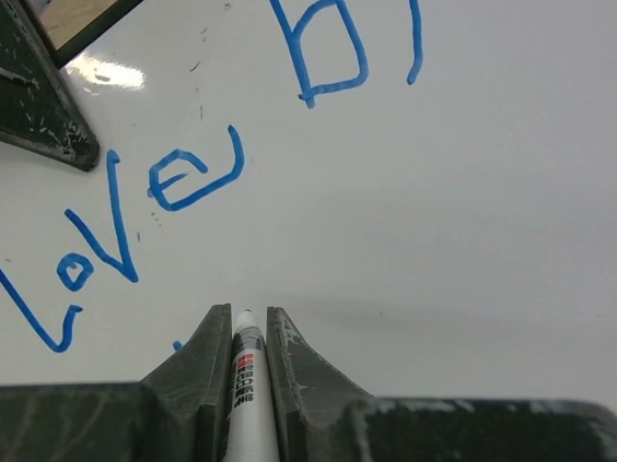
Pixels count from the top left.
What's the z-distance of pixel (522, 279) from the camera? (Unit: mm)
226 mm
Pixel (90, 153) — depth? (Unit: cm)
17.6 cm
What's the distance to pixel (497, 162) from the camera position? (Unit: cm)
21.6 cm
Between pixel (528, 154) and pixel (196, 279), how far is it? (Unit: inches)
6.1 in
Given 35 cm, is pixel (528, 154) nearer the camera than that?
Yes
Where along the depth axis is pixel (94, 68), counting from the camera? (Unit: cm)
17.6 cm
